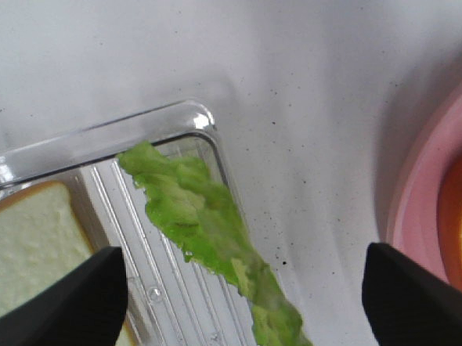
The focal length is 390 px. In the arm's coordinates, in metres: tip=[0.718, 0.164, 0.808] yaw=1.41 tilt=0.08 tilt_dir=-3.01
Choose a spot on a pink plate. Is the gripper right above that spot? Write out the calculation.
Pink plate: pixel (461, 127)
Going straight down, the gripper lands at: (244, 189)
Error right in the picture ≈ 0.099 m
Error up in the picture ≈ 0.035 m
Picture right, in the arm's axes = (cos(yaw), sin(yaw)) = (cos(1.41), sin(1.41)) = (0.160, 0.987)
Picture up, in the arm's axes = (-sin(yaw), cos(yaw)) = (-0.987, 0.160)
Move = error right × picture right + error up × picture up = 0.099 × (0.160, 0.987) + 0.035 × (-0.987, 0.160) = (-0.019, 0.103) m
Target = tip + move = (0.718, 0.164) + (-0.019, 0.103) = (0.699, 0.267) m
Distance to move = √((-0.019)² + 0.103²) = 0.105 m
Lined up (within 0.02 m)? 0.105 ≥ 0.02, so no
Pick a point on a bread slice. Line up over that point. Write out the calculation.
Bread slice: pixel (42, 243)
Going straight down, the gripper lands at: (244, 189)
Error right in the picture ≈ -0.089 m
Error up in the picture ≈ -0.016 m
Picture right, in the arm's axes = (cos(yaw), sin(yaw)) = (cos(1.41), sin(1.41)) = (0.160, 0.987)
Picture up, in the arm's axes = (-sin(yaw), cos(yaw)) = (-0.987, 0.160)
Move = error right × picture right + error up × picture up = -0.089 × (0.160, 0.987) + (-0.016) × (-0.987, 0.160) = (0.002, -0.090) m
Target = tip + move = (0.718, 0.164) + (0.002, -0.090) = (0.720, 0.074) m
Distance to move = √(0.002² + (-0.090)²) = 0.090 m
Lined up already (within 0.02 m)? 0.090 ≥ 0.02, so no
